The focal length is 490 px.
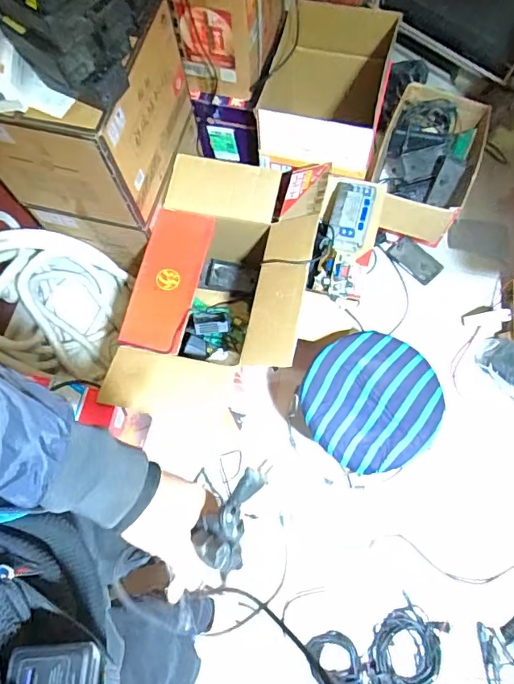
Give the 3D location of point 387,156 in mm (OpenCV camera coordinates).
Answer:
(392, -555, 1463)

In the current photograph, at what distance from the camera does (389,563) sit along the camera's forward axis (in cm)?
115.5

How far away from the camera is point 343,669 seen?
3.577 feet

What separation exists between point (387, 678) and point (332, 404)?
0.635 meters

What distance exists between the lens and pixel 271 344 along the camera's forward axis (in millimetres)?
1048

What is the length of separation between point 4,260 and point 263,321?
27.45 inches

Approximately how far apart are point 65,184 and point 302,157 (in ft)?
1.842

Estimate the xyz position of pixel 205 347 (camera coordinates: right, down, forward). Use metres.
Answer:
(-0.134, 0.014, 1.282)

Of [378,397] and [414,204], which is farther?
[414,204]

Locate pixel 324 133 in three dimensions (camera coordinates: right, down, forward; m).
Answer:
(0.156, -0.486, 1.136)

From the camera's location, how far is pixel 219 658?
3.710 feet

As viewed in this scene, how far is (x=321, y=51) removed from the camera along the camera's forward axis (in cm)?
131.1

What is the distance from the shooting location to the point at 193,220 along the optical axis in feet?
4.003

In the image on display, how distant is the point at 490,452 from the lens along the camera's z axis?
1.254m

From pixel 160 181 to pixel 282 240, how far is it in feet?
1.061

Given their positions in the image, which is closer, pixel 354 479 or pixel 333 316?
pixel 333 316

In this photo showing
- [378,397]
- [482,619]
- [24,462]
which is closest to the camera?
[24,462]

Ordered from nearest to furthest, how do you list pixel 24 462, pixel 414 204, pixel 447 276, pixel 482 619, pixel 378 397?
pixel 24 462, pixel 378 397, pixel 482 619, pixel 414 204, pixel 447 276

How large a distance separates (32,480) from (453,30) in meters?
1.566

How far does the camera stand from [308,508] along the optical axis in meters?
1.243

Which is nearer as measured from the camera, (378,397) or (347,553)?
(378,397)

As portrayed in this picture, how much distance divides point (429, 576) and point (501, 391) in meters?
0.496

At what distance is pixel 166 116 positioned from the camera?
1122 millimetres
